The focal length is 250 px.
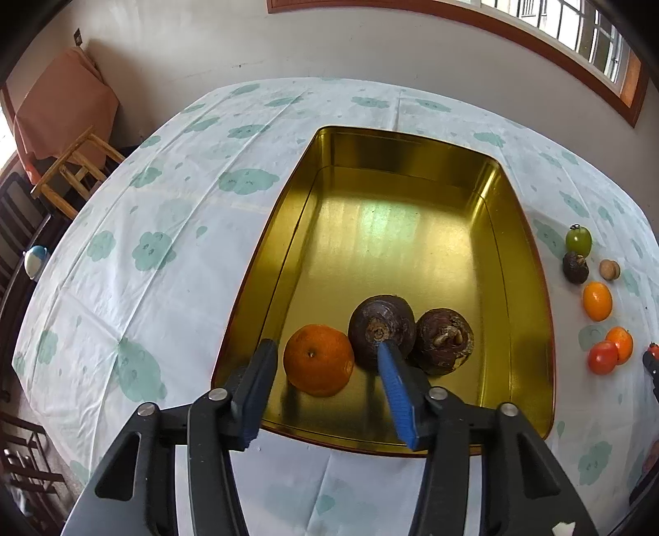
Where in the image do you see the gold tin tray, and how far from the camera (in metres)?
(523, 248), 0.139 metres

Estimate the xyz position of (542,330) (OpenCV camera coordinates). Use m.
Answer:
(0.125, 0.029, 0.106)

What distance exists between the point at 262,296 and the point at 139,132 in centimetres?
206.6

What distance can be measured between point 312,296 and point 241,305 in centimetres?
5.9

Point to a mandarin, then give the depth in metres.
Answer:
(319, 360), 0.119 metres

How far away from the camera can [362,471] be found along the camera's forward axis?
0.112 m

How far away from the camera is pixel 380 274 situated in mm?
174

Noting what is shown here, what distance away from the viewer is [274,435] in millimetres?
124

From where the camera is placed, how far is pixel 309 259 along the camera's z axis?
18.1 cm

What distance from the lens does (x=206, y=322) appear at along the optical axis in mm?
161

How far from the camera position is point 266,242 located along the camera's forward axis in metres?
0.137

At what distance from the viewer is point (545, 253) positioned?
18.1 cm

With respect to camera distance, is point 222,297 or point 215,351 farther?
point 222,297

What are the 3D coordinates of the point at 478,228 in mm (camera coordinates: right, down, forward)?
(134, -46, 195)

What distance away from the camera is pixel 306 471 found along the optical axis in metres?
0.113

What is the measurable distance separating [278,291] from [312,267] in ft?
0.098

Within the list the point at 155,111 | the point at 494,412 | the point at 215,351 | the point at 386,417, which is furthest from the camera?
the point at 155,111

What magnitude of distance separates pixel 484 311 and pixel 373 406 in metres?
0.103

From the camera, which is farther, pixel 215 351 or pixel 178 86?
pixel 178 86
